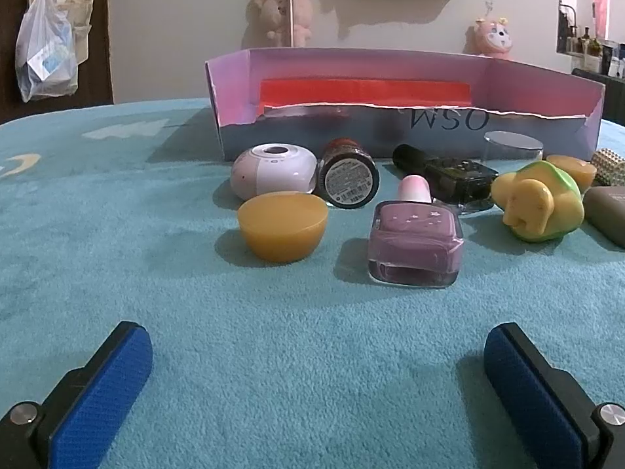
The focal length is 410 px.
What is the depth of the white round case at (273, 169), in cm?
20.7
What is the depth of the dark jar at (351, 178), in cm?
20.5
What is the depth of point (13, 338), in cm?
10.6
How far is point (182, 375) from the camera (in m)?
0.102
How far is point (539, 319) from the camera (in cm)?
12.0
